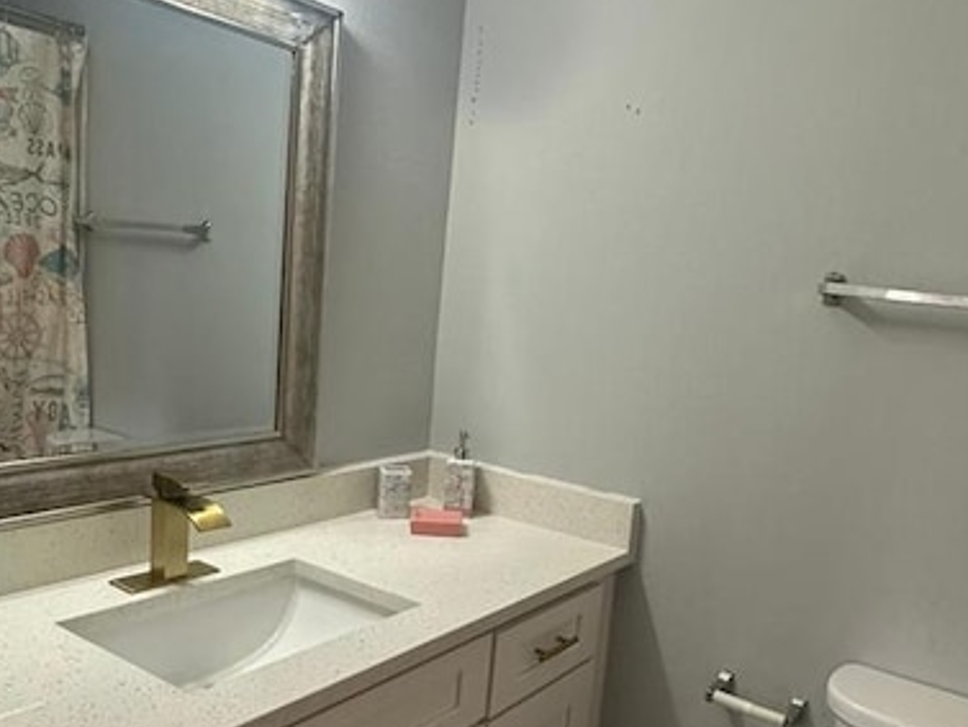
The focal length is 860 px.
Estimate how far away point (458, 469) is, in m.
1.869
